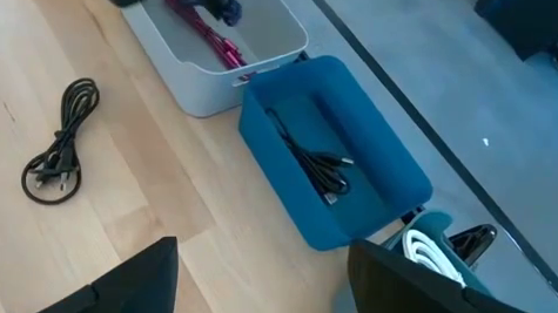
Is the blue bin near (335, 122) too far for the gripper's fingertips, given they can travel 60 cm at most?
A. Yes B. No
B
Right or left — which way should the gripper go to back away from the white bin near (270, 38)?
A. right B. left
B
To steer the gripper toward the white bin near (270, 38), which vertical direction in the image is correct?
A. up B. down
A
